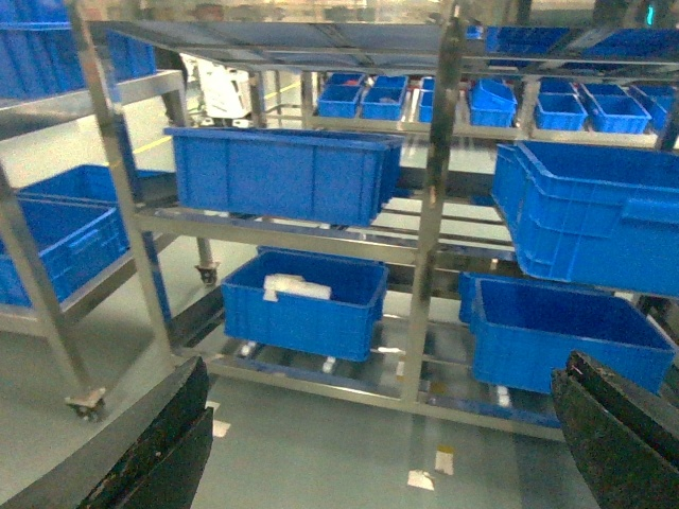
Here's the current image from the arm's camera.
Camera-to-point at <181, 162> range? Report lengths in meters. Roughly is fine.

0.94

Which is at less depth: the point at <106, 224> or the point at <189, 226>?

point at <189, 226>

does the point at <590, 203> sit closer to the lens than the point at <69, 278> does

Yes

What depth would a depth sensor at the camera report for the point at <368, 341>? Report lengths in meters. Roughly is fine.

1.15

I want to know how far the point at <76, 299> is from the camera. Report lengths in meters. Roughly is fine.

1.16

How far apart are the point at <69, 278> and the point at <76, 299> in real space, point to point? Report lengths in meters. Roughly is fine.

0.06

Can you measure the point at <106, 224> to the point at <189, 226>? Report lengths in meters. Roughly is fine.

0.52

